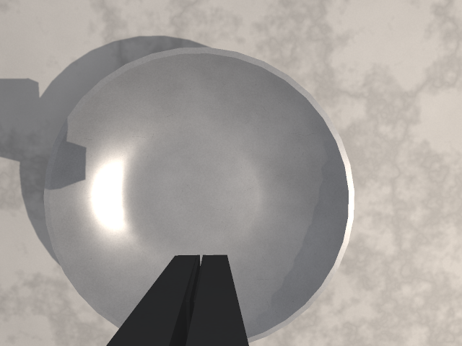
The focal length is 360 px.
* **L/R of the spot at (6, 311) w.r.t. gripper:** left
* **end effector to the bowl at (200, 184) axial:** 10.6 cm
* **distance, fingertips to the spot at (357, 92):** 15.7 cm
* **the bowl side-to-side offset from the fingertips:** left: 0.9 cm
* **depth of the spot at (6, 311):** 23.8 cm
* **end effector to the spot at (319, 7) axial:** 10.9 cm
* **the spot at (319, 7) L/R of the gripper:** right
